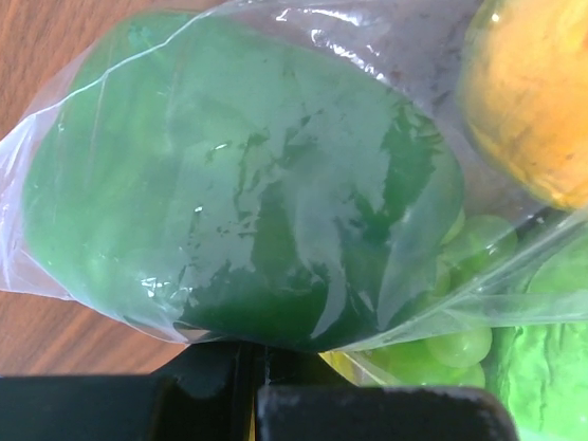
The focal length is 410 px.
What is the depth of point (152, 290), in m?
0.091
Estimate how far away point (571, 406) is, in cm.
11.1
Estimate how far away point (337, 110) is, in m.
0.086
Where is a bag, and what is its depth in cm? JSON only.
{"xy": [331, 160], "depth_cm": 8.5}
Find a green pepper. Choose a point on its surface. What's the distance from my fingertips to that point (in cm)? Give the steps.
Where the fingertips would meet: pixel (262, 295), depth: about 14.8 cm
Green pepper: pixel (230, 182), depth: about 8.7 cm
Ahead = object depth - fingertip depth = 8.7 - 14.8 = -6.1 cm
Right of the fingertips: about -0.3 cm
Down from the fingertips: about -3.4 cm
Straight-line distance = sqrt(ahead^2 + right^2 + down^2) = sqrt((-6.1)^2 + (-0.3)^2 + (-3.4)^2) = 7.0 cm
